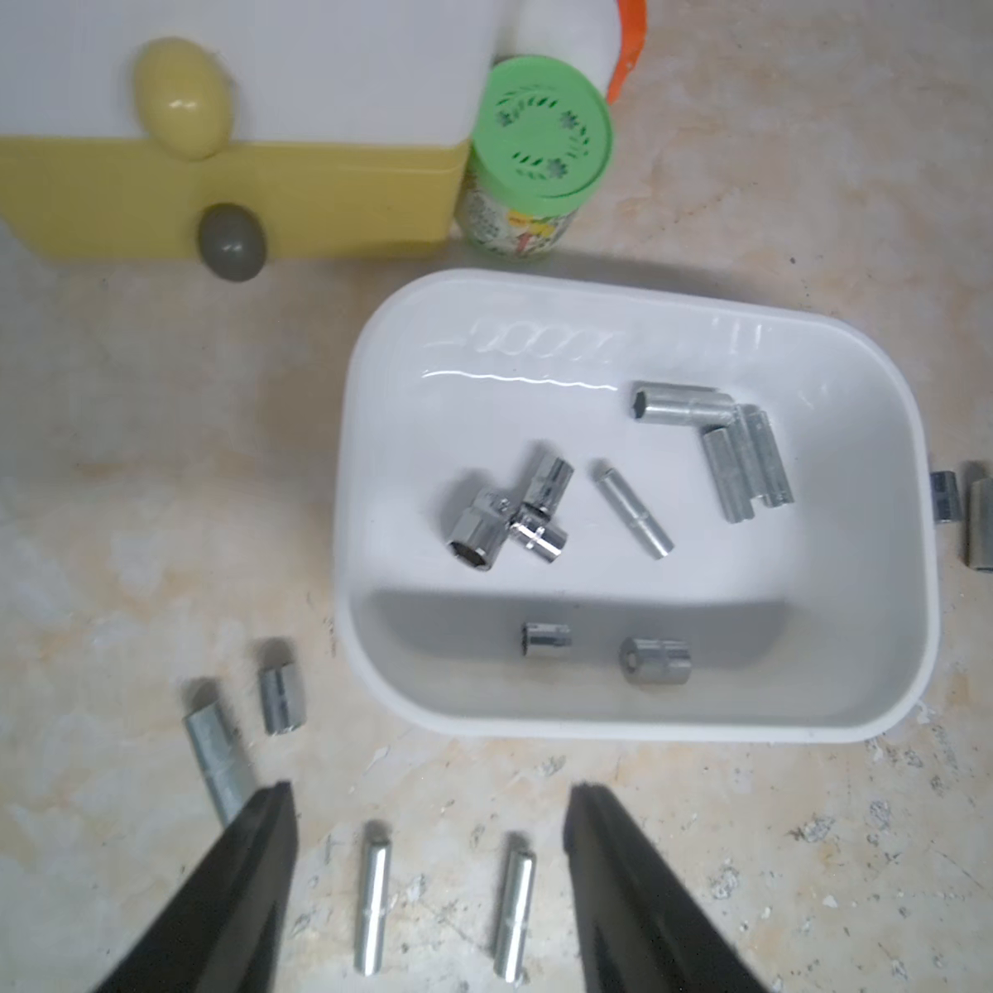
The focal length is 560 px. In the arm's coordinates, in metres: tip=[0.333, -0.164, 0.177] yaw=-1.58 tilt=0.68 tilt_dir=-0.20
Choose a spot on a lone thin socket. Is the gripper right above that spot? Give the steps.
Lone thin socket: at (633, 510)
Where the gripper would land: (401, 716)
Offset right in the picture ≈ 0.116 m
Offset up in the picture ≈ 0.079 m
Picture right, in the arm's axes = (cos(yaw), sin(yaw)) = (cos(-1.58), sin(-1.58)) = (-0.009, -1.000)
Picture up, in the arm's axes = (-sin(yaw), cos(yaw)) = (1.000, -0.009)
Move = offset right · picture right + offset up · picture up = 0.116 · (-0.009, -1.000) + 0.079 · (1.000, -0.009) = (0.078, -0.117) m
Target = tip + move = (0.333, -0.164) + (0.078, -0.117) = (0.411, -0.281) m
Distance to move = √(0.078² + (-0.117)²) = 0.141 m
Lined up (within 0.02 m)? 0.141 ≥ 0.02, so no
